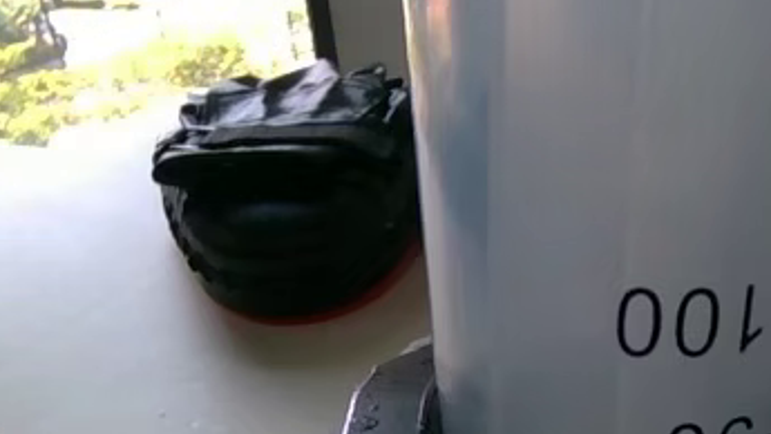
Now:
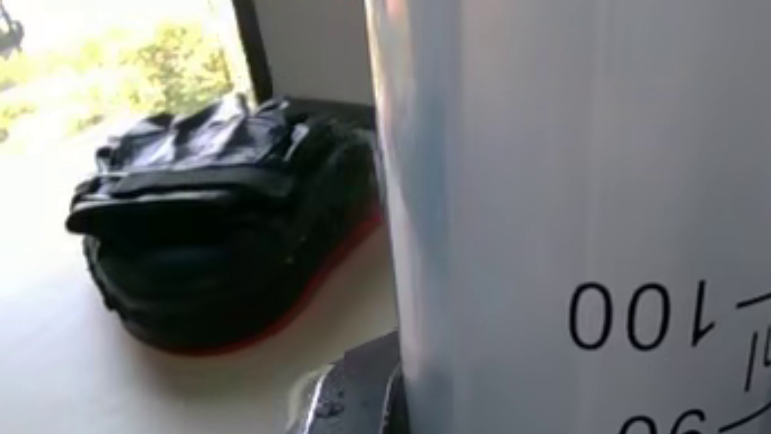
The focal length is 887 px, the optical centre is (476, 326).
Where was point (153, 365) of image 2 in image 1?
[236, 332]
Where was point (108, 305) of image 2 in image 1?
[191, 265]
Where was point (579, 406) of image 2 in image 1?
moved
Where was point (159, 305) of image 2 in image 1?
[245, 267]
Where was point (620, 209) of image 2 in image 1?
moved
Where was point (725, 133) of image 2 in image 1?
moved
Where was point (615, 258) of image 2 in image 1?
moved
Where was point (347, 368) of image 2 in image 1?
on the gripper
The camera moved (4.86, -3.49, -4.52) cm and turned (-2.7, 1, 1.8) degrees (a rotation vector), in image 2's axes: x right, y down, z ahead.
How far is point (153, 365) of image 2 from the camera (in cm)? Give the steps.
Same point in image 1: (236, 332)
Lens distortion: small
With the camera's turn undone = (236, 332) rotated by (2.7, -1, -1.8) degrees = (219, 298)
Shift in y = 298 − 365 = -67 px
Pixels from centre = 298 − 326 = -28 px
Depth = (focal length × move down − pixels from centre × move ahead) ÷ shift = (887 × (-3.49) − (-28) × (-4.52)) ÷ (-67) = (-3095.63 − 126.56) ÷ (-67) = -3222.19 ÷ (-67) = 48.1 cm
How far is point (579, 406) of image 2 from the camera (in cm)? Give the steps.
Same point in image 1: it moved, so can't triangulate
Estimated depth ≈ 6.6 cm
